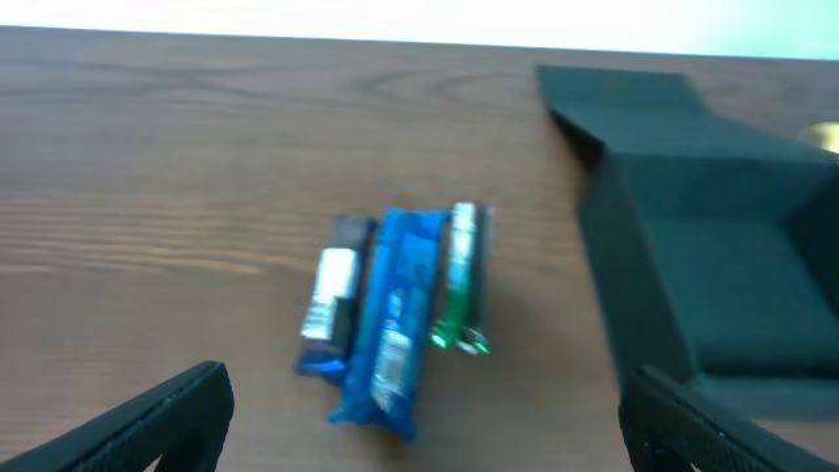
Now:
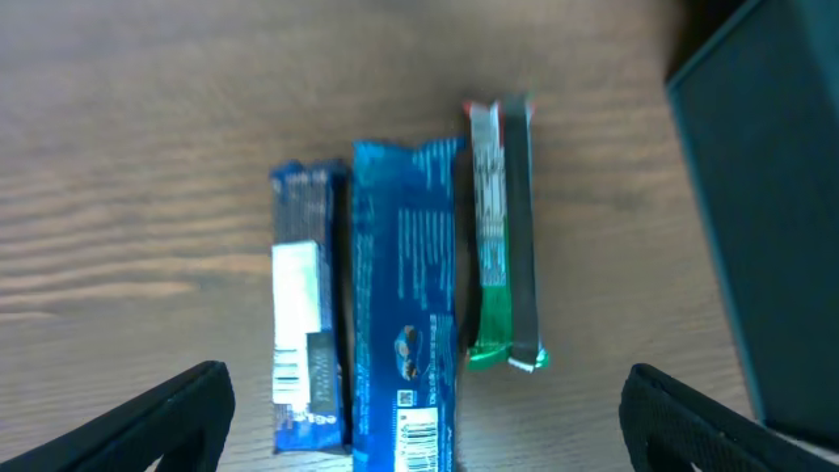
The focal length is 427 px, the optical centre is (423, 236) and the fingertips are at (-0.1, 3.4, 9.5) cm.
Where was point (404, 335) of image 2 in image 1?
[396, 292]
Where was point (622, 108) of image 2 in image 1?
[547, 221]
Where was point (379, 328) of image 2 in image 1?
[382, 290]
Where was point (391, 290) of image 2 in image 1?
[393, 271]
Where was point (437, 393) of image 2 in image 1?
[410, 330]
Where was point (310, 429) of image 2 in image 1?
[323, 355]
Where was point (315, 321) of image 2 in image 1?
[342, 290]
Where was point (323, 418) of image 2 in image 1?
[334, 347]
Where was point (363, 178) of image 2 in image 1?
[387, 219]
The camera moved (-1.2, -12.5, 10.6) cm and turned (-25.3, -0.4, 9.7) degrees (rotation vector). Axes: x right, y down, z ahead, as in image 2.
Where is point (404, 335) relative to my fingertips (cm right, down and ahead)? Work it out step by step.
Match in image 1: (396, 292)
Lens distortion: small
Corrected for the turn = (396, 292) rotated by (25.3, 0.4, -9.7) degrees = (392, 103)
Parallax in y = 103 − 335 = -232 px
Pixels from centre = 103 − 236 = -133 px
Depth = (focal length × move down − pixels from centre × move ahead) ÷ parallax = (427 × (-12.5) − (-133) × 10.6) ÷ (-232) = (-5337.5 − (-1409.8)) ÷ (-232) = -3927.7 ÷ (-232) = 16.9 cm
Right of the camera = (x − centre x) × depth ÷ focal length = (404 − 423) × 16.9 ÷ 427 = -0.8 cm
Down from the camera = (y − centre y) × depth ÷ focal length = (335 − 236) × 16.9 ÷ 427 = 3.9 cm
Offset = (right, down, depth) − fingertips = (-0.8, 3.9, 16.9) − (-0.1, 3.4, 9.5) = (-0.7, 0.5, 7.4) cm
Between the fingers? no
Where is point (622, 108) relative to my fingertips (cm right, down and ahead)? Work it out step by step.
Match in image 1: (547, 221)
Lens distortion: small
Corrected for the turn = (547, 221) rotated by (25.3, 0.4, -9.7) degrees = (545, -9)
Parallax in y = -9 − 108 = -117 px
Pixels from centre = -9 − 236 = -245 px
Depth = (focal length × move down − pixels from centre × move ahead) ÷ parallax = (427 × (-12.5) − (-245) × 10.6) ÷ (-117) = (-5337.5 − (-2597)) ÷ (-117) = -2740.5 ÷ (-117) = 23.4 cm
Right of the camera = (x − centre x) × depth ÷ focal length = (622 − 423) × 23.4 ÷ 427 = 10.9 cm
Down from the camera = (y − centre y) × depth ÷ focal length = (108 − 236) × 23.4 ÷ 427 = -7.0 cm
Offset = (right, down, depth) − fingertips = (10.9, -7.0, 23.4) − (-0.1, 3.4, 9.5) = (11.0, -10.4, 13.9) cm
Between the fingers? no
